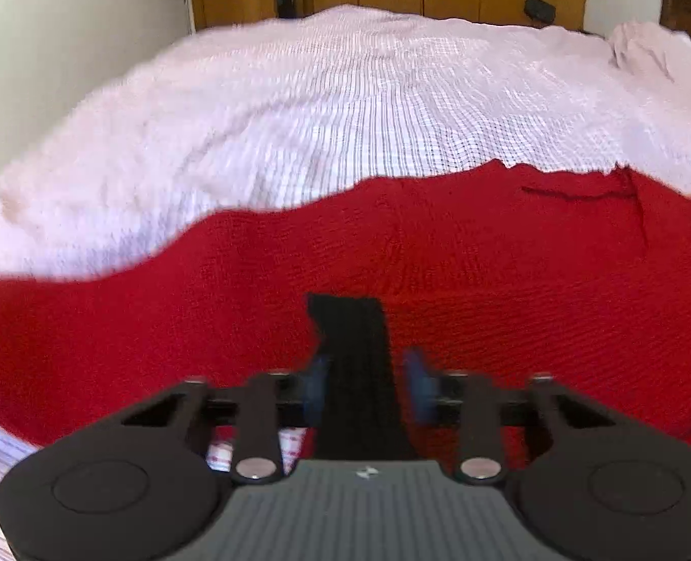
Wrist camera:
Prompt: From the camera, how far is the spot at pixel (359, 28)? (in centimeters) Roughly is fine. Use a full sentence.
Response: Relative to the camera, the spot at pixel (359, 28) sits at a depth of 84 centimeters.

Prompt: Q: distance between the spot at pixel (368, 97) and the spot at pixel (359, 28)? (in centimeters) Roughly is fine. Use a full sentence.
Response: A straight line from the spot at pixel (368, 97) to the spot at pixel (359, 28) would be 59 centimeters long.

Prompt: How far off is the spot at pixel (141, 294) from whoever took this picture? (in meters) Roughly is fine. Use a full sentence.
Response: The distance from the camera to the spot at pixel (141, 294) is 0.21 meters.

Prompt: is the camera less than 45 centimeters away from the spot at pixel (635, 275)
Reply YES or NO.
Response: YES

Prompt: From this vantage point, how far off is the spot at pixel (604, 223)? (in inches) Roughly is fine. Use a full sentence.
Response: The depth of the spot at pixel (604, 223) is 10 inches.

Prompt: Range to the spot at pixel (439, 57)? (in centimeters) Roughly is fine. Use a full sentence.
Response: From the viewpoint of this photo, the spot at pixel (439, 57) is 58 centimeters away.

